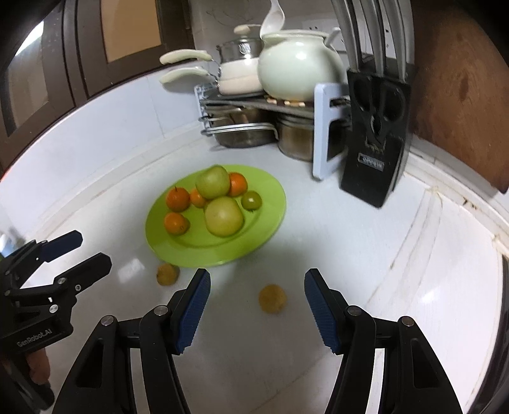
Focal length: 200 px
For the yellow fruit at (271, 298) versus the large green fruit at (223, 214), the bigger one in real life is the large green fruit.
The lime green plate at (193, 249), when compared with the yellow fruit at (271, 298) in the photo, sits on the left.
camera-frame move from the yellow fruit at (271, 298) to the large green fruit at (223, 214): 53 mm to the left, 80 mm up and 54 mm forward
